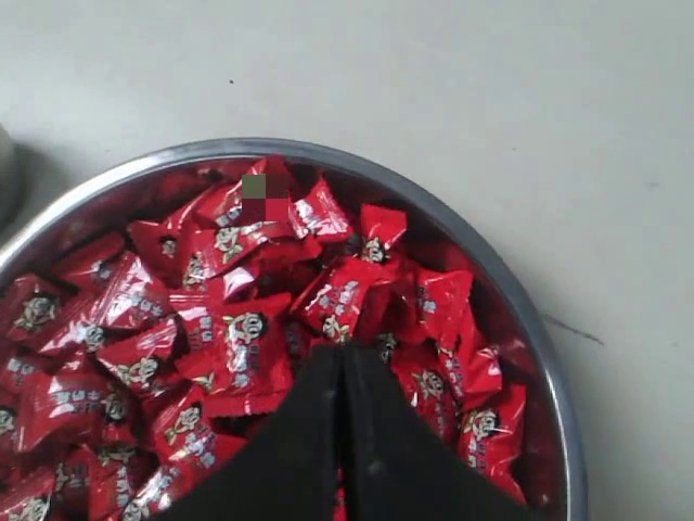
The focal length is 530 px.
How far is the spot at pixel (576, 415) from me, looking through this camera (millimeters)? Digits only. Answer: 177
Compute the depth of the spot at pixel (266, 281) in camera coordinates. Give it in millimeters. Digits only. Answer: 205
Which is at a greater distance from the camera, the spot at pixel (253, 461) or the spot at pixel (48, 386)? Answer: spot at pixel (48, 386)
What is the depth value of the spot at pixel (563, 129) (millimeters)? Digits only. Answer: 241
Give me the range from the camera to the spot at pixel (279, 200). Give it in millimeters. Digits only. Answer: 209
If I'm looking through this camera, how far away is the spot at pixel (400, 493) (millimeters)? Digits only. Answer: 64
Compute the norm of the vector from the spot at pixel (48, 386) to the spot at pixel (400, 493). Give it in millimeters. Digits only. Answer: 168
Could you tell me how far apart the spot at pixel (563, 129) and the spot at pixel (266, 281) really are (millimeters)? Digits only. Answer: 148
